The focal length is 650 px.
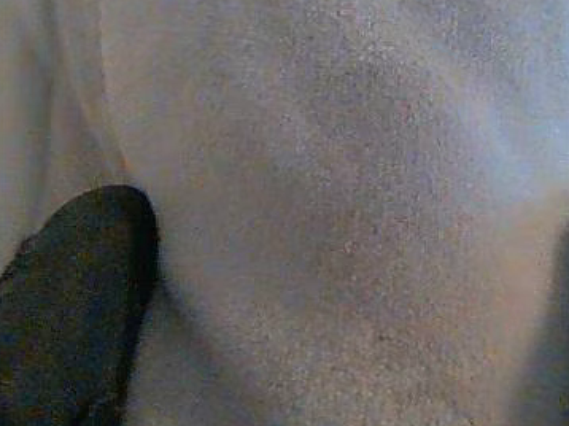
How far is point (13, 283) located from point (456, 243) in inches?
1.98

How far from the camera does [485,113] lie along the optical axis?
0.262ft

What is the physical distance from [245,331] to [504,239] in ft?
0.110

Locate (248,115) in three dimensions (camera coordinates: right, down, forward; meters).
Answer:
(-0.004, -0.012, 0.080)

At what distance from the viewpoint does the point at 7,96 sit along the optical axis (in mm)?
121

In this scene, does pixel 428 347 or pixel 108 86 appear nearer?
pixel 428 347

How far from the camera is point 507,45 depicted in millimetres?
82

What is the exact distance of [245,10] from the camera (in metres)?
0.080

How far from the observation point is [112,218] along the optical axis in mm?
84

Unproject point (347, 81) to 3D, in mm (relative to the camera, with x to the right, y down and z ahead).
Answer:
(8, -16, 76)

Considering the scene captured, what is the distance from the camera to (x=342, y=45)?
3.01 inches

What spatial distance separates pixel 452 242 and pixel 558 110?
0.028 meters

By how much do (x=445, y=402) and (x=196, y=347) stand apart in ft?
0.098

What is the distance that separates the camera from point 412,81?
0.076 metres

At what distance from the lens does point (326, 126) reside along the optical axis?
76 millimetres

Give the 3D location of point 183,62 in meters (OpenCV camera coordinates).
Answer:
(-0.013, -0.020, 0.086)

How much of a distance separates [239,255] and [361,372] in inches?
0.80

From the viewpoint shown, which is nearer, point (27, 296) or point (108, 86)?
point (27, 296)

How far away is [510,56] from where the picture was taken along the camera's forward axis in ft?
0.270
